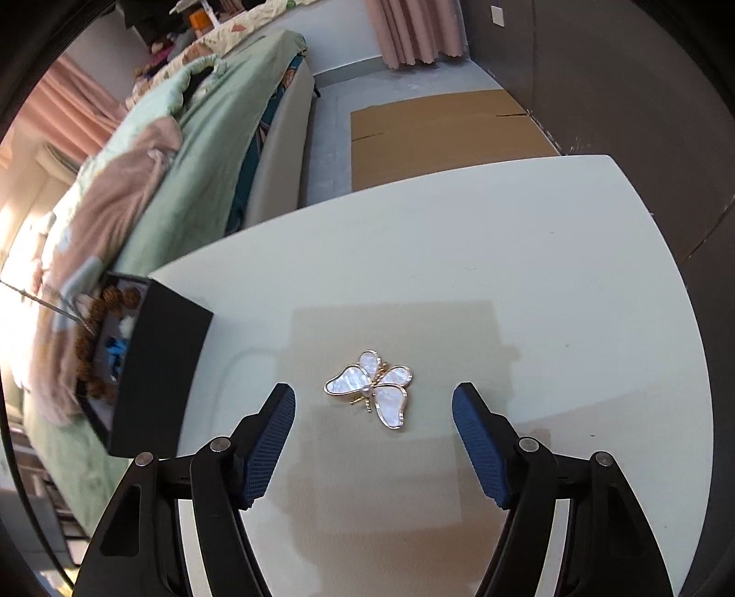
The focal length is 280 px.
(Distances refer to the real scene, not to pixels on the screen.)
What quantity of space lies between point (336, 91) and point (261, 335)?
150.7 cm

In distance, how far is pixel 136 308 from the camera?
171mm

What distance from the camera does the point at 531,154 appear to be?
66.3cm

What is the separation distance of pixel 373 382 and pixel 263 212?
19.42 inches

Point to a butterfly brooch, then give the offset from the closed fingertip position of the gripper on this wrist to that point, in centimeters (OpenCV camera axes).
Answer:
[374, 386], offset (0.0, -0.3, 0.4)

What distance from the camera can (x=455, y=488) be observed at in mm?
108

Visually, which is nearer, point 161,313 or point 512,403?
point 512,403

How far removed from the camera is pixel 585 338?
11.0 cm

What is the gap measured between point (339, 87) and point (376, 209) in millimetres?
1478

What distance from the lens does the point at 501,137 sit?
2.344 feet

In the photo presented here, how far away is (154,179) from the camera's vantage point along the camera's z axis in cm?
31.9

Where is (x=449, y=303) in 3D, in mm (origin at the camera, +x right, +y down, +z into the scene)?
(39, -6, 138)

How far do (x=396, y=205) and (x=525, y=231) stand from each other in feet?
0.26

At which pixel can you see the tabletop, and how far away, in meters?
(551, 276), 0.125 meters

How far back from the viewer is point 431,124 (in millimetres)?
815

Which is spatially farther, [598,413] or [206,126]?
[206,126]

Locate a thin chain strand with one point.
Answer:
(36, 301)

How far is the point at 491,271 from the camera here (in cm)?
13.7

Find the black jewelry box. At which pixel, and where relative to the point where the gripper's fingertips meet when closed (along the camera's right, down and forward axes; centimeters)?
[155,366], offset (-13.6, -0.5, 0.8)

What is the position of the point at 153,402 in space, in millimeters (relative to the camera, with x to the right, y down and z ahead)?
(-140, 55, 136)

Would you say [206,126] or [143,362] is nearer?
[143,362]
